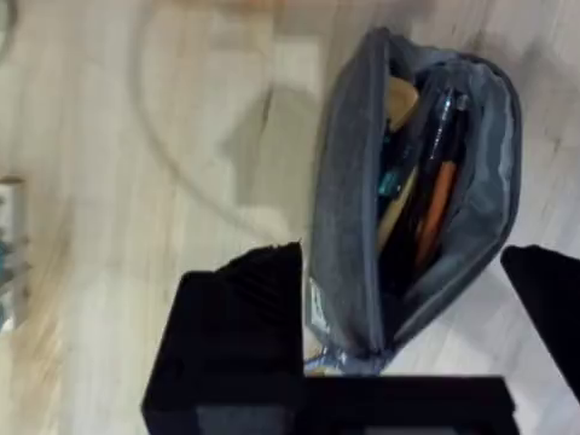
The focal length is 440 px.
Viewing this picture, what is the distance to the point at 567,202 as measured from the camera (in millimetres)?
324

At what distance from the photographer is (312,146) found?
0.32 m

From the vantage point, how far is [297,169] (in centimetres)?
32.9

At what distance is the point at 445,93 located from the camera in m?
0.27

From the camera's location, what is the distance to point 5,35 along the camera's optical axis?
1.006 ft

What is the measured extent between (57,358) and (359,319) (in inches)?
11.24

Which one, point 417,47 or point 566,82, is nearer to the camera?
point 417,47

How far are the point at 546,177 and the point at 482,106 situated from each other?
0.357 feet

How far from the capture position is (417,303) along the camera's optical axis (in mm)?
261

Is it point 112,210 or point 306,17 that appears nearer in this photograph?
point 306,17

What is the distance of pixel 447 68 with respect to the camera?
0.27 m

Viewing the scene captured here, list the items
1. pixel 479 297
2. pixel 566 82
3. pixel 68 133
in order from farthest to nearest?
pixel 479 297
pixel 68 133
pixel 566 82

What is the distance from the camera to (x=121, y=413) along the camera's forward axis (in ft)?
1.34

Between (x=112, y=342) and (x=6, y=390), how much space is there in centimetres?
11.8

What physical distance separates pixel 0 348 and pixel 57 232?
0.13 meters

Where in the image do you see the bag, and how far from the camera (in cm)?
(351,218), 25.7 cm

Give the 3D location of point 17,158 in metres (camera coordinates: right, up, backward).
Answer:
(-0.205, 0.044, -0.339)

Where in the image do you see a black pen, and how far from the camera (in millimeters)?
[438,133], 275 millimeters

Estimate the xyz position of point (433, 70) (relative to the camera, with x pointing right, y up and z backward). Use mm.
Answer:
(88, 90, -269)
